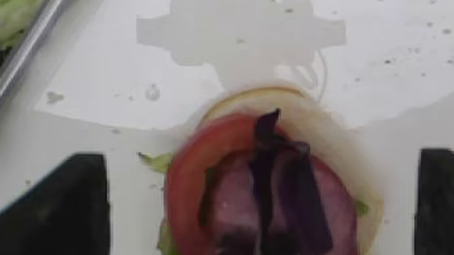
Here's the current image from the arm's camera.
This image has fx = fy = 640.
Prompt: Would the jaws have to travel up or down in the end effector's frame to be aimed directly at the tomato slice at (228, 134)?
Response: Go down.

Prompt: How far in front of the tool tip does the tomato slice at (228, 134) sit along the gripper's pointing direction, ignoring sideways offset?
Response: Approx. 11.8 cm.

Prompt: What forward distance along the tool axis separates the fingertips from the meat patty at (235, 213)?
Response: Around 9.8 cm forward.

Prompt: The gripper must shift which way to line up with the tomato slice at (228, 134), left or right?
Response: That's left.

